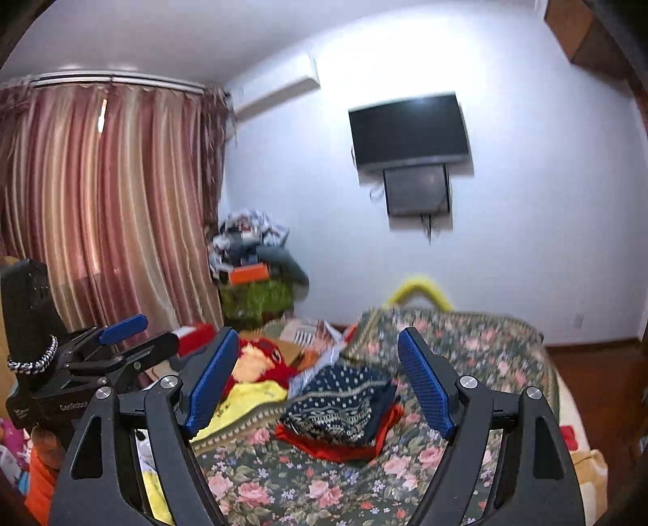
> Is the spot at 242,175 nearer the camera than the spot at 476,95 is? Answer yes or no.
no
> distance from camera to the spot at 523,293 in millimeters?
1147
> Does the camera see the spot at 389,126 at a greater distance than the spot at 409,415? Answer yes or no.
yes
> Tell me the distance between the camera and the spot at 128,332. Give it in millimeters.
183
